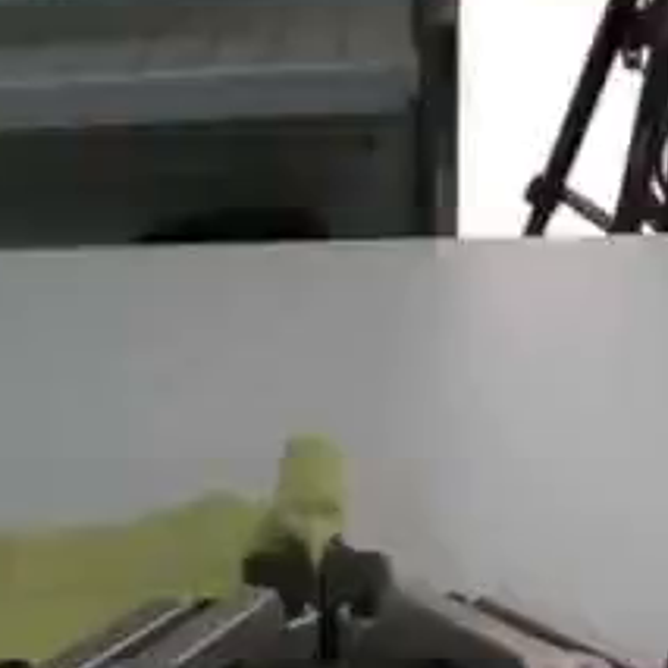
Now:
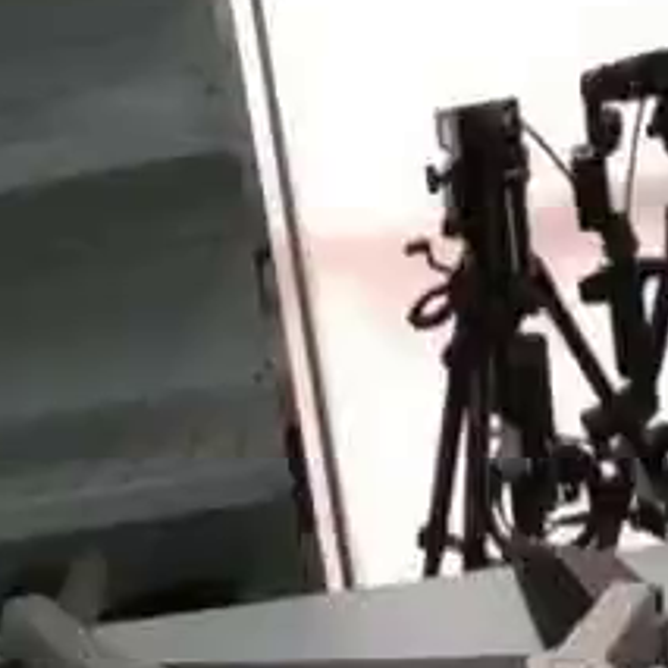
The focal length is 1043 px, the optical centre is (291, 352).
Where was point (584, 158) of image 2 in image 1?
out of view
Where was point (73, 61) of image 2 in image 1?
out of view
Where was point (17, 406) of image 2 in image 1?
out of view
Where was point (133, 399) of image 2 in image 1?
out of view
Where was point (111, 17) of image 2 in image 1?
out of view
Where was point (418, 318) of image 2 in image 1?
out of view
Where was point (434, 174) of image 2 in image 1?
out of view
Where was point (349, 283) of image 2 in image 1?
out of view
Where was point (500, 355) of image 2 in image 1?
out of view
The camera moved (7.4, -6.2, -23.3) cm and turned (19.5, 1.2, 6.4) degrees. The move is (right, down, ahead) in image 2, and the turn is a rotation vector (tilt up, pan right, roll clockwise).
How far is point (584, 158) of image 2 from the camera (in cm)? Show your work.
In image 1: out of view, so can't triangulate
Depth ≈ 114.2 cm
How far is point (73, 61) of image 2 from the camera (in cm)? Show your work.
In image 1: out of view, so can't triangulate
Depth ≈ 140.5 cm
